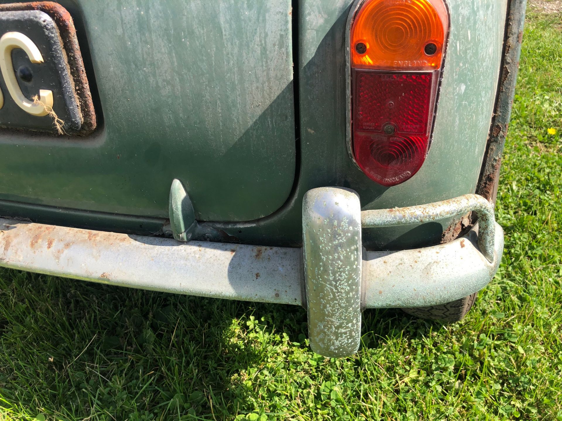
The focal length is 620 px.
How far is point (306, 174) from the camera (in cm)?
73.8
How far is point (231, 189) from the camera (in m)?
0.775
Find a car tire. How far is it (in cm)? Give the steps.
Position in the image: (445, 310)
Edges: (406, 312), (474, 303)
Apparent span = √((474 - 406)² + (312 - 303)²) = 69 px
True span ≈ 10.9 cm
Distance = focal length × true span / apparent span = 620 × 10.9 / 69 = 97.9 cm
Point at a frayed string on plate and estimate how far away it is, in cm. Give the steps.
Position in the image: (51, 114)
Edges: (34, 95), (66, 133)
Apparent span = √((66 - 34)² + (133 - 95)²) = 50 px
True span ≈ 6.0 cm
Distance = focal length × true span / apparent span = 620 × 6.0 / 50 = 74.4 cm
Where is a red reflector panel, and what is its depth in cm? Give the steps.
Position in the image: (392, 123)
Edges: (386, 184), (397, 73)
Apparent span = √((397 - 386)² + (184 - 73)²) = 112 px
True span ≈ 12.2 cm
Distance = focal length × true span / apparent span = 620 × 12.2 / 112 = 67.5 cm
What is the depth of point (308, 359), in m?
0.985
